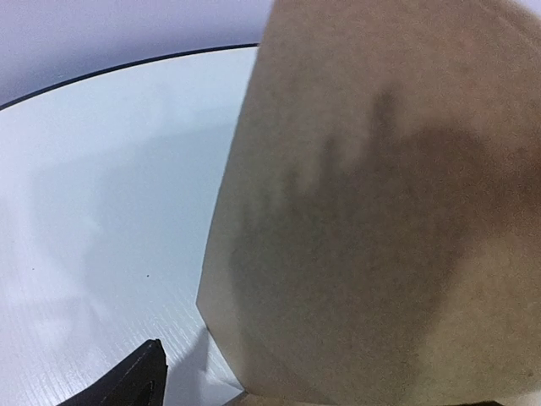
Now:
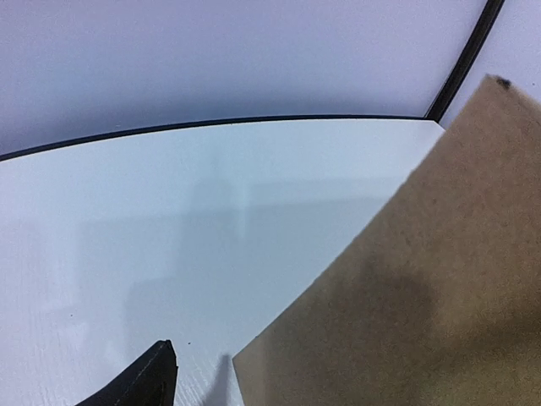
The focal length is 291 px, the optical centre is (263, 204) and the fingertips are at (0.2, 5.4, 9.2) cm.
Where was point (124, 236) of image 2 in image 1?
[75, 180]
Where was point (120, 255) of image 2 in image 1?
[73, 201]
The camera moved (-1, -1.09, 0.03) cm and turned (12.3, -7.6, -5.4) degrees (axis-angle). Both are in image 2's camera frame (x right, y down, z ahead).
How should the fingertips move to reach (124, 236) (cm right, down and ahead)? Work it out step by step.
Match in image 1: (75, 180)
Lens distortion: too large to triangulate
Estimated depth ≈ 20.4 cm
Right of the camera ≈ -10.6 cm
Down from the camera ≈ 2.5 cm
Offset = (right, down, depth) - fingertips = (-10.6, 2.5, 20.4) - (0.2, 5.4, 9.2) = (-10.8, -2.9, 11.2) cm
Would the fingertips close on that exact spot? no
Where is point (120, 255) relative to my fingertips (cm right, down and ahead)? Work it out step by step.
Match in image 1: (73, 201)
Lens distortion: too large to triangulate
Estimated depth ≈ 19.2 cm
Right of the camera ≈ -10.4 cm
Down from the camera ≈ 3.8 cm
Offset = (right, down, depth) - fingertips = (-10.4, 3.8, 19.2) - (0.2, 5.4, 9.2) = (-10.6, -1.6, 10.0) cm
Would the fingertips close on that exact spot? no
